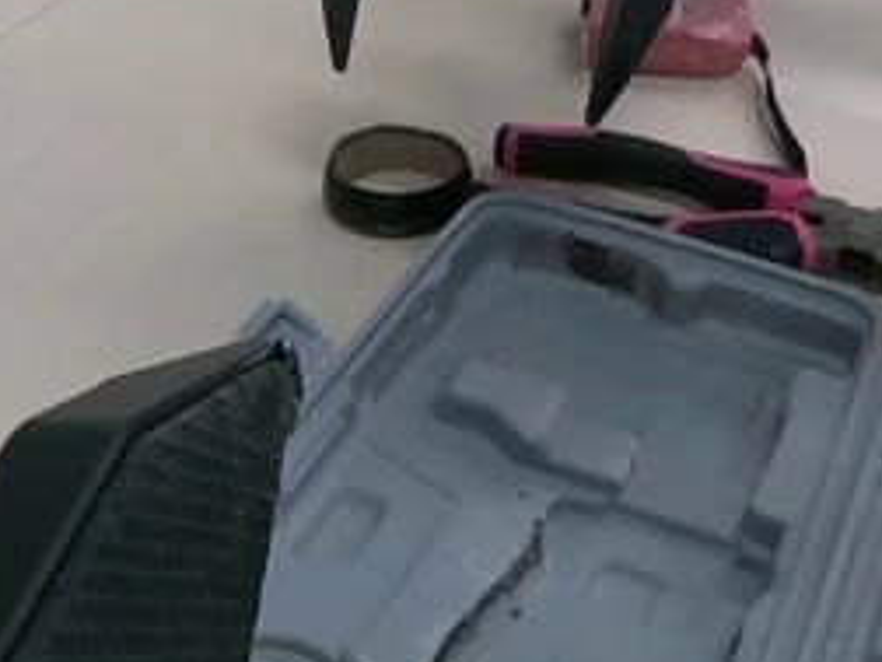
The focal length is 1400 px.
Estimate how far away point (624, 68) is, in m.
0.410
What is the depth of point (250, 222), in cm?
39.5
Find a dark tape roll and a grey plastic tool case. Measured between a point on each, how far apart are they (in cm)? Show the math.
Dark tape roll: at (425, 166), depth ≈ 42.2 cm
Grey plastic tool case: at (694, 614), depth ≈ 29.2 cm
Gap in the image plane ≈ 12.8 cm
Depth gap = 42.2 - 29.2 = 13.0 cm
Distance = sqrt(gap in the image plane^2 + depth gap^2) = sqrt(12.8^2 + 13.0^2) = 18.2 cm
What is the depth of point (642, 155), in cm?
42.3
